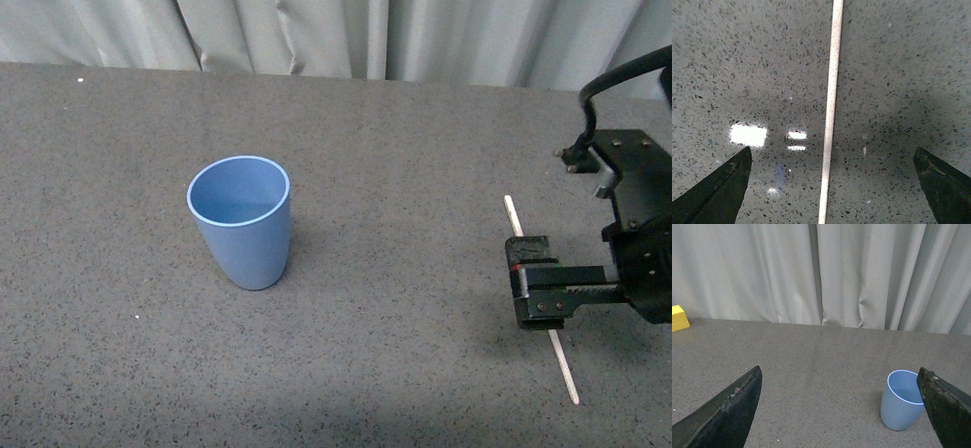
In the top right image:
left/right distance from the fingertips to the chopstick located at (x=833, y=86)
Roughly is fine. Reply in plain English.
Answer: Roughly 6mm right for the chopstick located at (x=833, y=86).
how much up/down does the arm need to go, in the end effector's frame, to face the chopstick located at (x=833, y=86) straight on
Roughly is fine. Reply in plain English.
Answer: Estimate: 15mm up.
Forward distance along the tool axis, fingertips to the chopstick located at (x=833, y=86)? Roughly is fine. Reply in plain English.
Answer: 50mm more.
